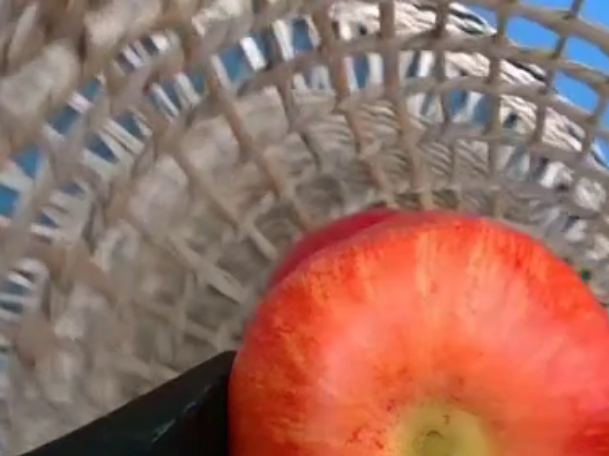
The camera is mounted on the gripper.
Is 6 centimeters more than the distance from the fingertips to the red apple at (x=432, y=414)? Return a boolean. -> true
